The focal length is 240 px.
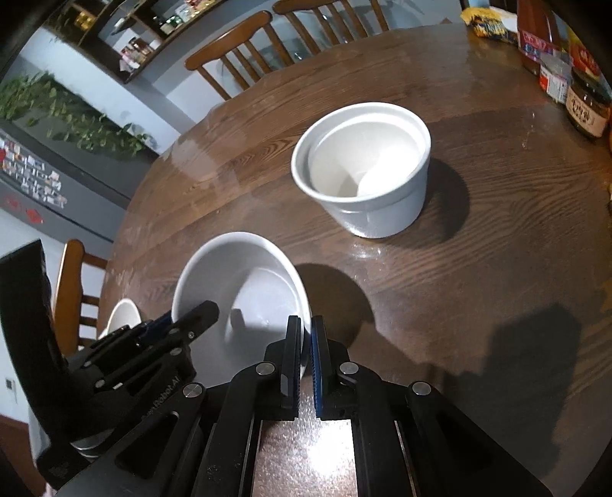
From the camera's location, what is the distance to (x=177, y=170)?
0.382 metres

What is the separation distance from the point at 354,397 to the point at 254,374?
0.036 metres

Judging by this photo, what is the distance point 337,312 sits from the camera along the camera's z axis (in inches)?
6.21

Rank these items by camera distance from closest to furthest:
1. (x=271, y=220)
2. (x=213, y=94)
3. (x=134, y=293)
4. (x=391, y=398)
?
1. (x=391, y=398)
2. (x=271, y=220)
3. (x=134, y=293)
4. (x=213, y=94)

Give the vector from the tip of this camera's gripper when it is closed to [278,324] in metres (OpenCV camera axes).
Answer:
(-0.020, 0.010, 0.040)

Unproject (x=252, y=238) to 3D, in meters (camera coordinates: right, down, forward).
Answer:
(-0.032, -0.014, 0.142)

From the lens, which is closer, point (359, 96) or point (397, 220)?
point (397, 220)

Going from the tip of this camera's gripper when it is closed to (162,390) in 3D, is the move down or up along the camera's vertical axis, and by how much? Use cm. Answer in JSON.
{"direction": "down", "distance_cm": 2.3}

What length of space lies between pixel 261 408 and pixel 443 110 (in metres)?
0.269

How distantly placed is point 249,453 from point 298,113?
32.4cm

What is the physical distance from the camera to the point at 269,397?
0.071 metres

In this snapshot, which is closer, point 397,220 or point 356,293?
point 397,220

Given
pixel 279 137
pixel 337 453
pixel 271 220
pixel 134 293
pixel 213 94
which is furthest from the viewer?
pixel 213 94

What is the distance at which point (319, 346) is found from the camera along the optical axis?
0.094 meters

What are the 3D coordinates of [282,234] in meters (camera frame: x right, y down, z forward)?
(-0.018, -0.024, 0.203)

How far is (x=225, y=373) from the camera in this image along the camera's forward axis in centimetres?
16.4

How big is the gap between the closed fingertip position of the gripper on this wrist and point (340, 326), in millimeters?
35

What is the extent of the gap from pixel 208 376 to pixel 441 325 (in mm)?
166

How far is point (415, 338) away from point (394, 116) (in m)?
0.139

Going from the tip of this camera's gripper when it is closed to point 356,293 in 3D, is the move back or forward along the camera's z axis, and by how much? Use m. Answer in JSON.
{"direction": "forward", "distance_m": 0.027}

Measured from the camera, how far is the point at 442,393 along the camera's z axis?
0.108 metres

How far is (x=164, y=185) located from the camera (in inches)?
15.39

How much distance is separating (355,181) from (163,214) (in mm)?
327

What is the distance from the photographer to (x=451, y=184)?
14.6cm

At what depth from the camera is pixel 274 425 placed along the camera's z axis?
147 millimetres

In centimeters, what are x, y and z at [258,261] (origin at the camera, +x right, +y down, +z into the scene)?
(-3.3, 0.0, 17.1)

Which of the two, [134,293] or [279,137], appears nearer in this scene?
[279,137]
